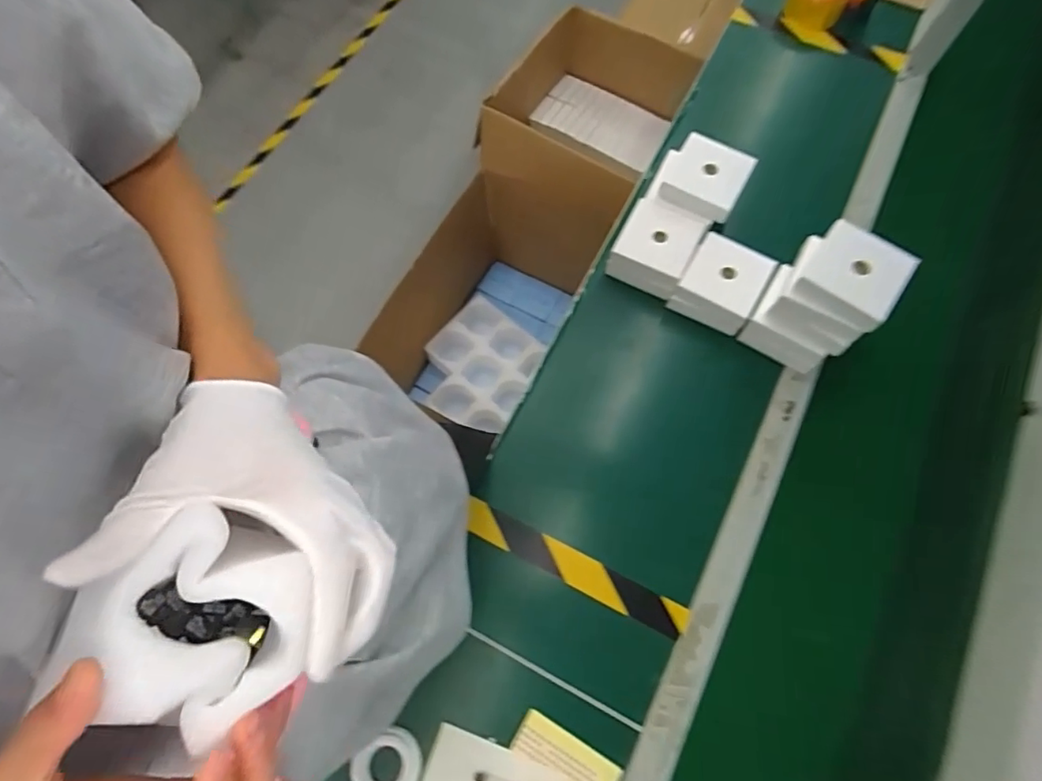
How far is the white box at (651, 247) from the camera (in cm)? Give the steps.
Edge pixels: (676, 206), (635, 287)
Real size ≈ 12.9 cm
Apparent size = √((676 - 635)² + (287 - 206)²) = 91 px
Focal length ≈ 560 px
Depth = focal length · real size / apparent size = 560 · 12.9 / 91 = 79.4 cm
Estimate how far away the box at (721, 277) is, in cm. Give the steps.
Edge pixels: (744, 246), (700, 323)
Real size ≈ 12.2 cm
Apparent size = √((744 - 700)² + (323 - 246)²) = 89 px
Depth = focal length · real size / apparent size = 560 · 12.2 / 89 = 76.8 cm
